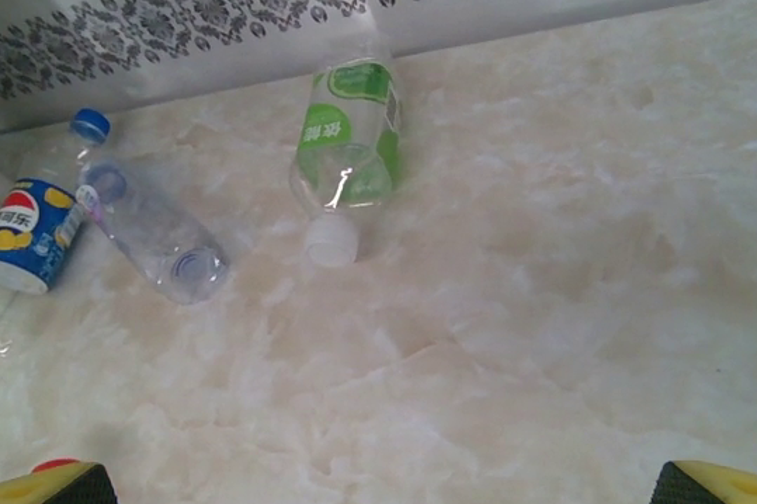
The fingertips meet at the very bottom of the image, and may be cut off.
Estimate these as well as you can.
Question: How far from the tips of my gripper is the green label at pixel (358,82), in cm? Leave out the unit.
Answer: 32

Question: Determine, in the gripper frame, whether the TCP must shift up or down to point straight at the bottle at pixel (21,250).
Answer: down

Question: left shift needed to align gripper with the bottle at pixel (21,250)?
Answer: yes

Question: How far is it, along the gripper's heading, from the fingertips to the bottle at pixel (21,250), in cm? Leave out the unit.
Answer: 32

